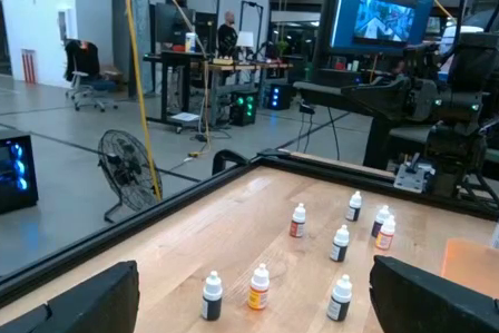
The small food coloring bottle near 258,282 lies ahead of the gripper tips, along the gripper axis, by twenty-two centimetres.
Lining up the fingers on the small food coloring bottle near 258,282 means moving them three centimetres right and fourteen centimetres down.
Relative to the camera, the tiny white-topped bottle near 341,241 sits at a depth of forty-six centimetres.
